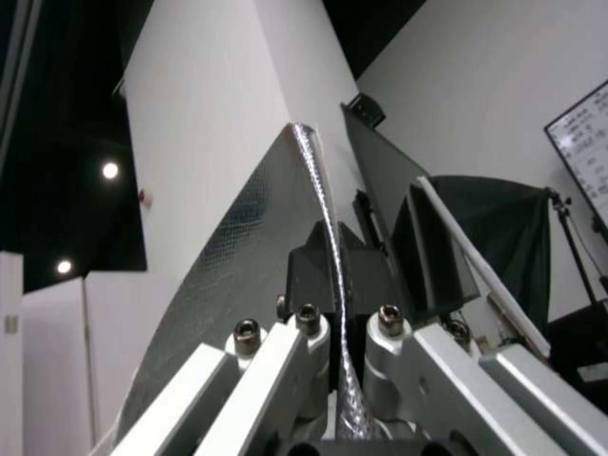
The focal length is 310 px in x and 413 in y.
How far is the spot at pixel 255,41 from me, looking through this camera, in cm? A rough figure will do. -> It's roughly 137 centimeters from the lens.
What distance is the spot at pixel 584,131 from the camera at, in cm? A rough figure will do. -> Estimated at 194 centimeters.
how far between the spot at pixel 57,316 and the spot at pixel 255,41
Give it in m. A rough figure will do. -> Roughly 1.14 meters in a straight line.
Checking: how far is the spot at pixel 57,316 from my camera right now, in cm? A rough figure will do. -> It's roughly 111 centimeters from the lens.
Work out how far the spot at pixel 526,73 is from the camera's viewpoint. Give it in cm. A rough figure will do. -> 227 centimeters.
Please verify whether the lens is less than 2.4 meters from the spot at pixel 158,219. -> yes
